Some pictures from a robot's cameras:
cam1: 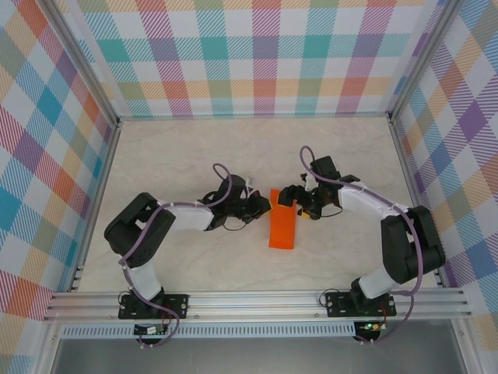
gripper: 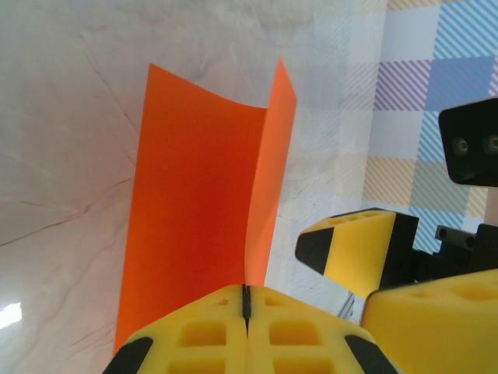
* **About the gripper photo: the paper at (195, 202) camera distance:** 0.16m.
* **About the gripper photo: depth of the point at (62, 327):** 0.11m.
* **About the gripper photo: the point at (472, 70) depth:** 0.49m.
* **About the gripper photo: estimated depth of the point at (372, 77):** 0.48m.
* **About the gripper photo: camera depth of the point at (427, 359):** 0.08m.
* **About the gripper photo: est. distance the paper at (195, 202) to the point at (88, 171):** 0.06m.
